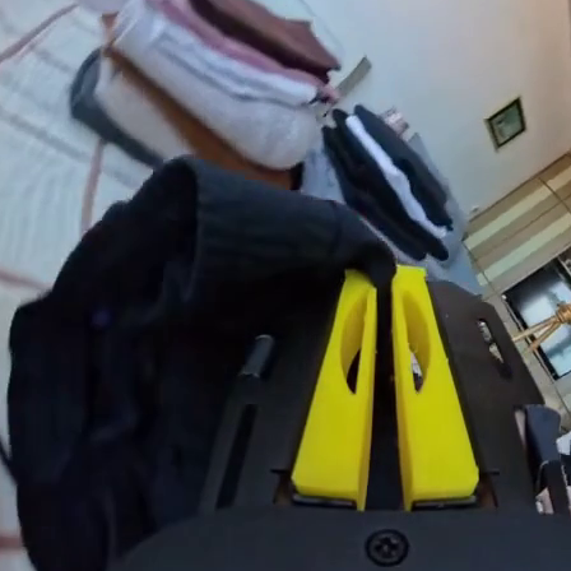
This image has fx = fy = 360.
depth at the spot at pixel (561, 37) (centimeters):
257.4
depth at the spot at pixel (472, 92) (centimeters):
309.9
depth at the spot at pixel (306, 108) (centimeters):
67.5
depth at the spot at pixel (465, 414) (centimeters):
6.9
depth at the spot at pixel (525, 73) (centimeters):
295.5
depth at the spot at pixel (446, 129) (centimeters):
347.3
